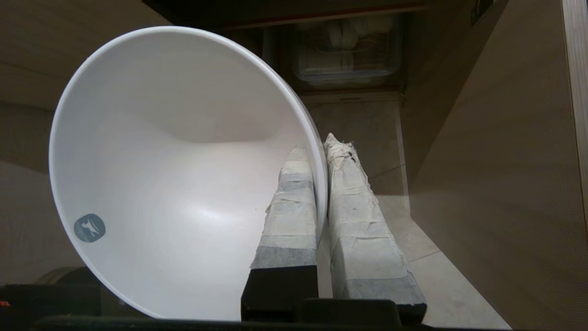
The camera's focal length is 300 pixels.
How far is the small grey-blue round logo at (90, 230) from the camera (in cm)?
14.4
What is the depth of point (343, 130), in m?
1.116
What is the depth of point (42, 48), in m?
0.445
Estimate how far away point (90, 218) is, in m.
0.144
